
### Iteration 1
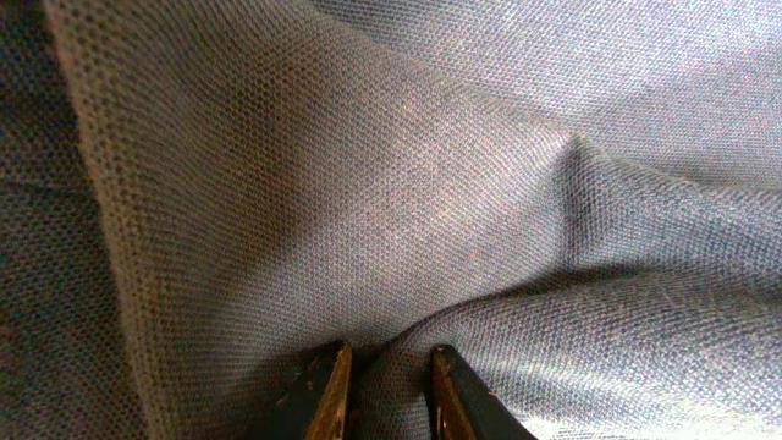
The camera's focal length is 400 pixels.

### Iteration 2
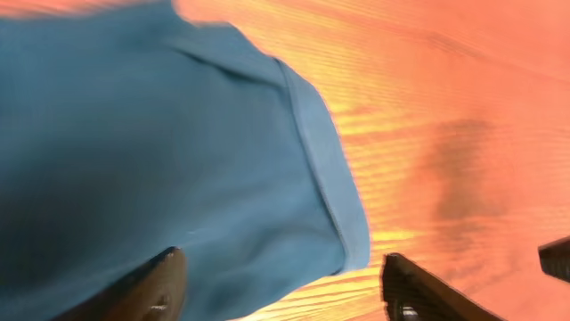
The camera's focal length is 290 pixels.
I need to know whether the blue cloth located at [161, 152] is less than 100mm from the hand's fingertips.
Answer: No.
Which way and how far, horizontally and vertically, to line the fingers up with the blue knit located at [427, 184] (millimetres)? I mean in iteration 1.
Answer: 8 right; 43 up
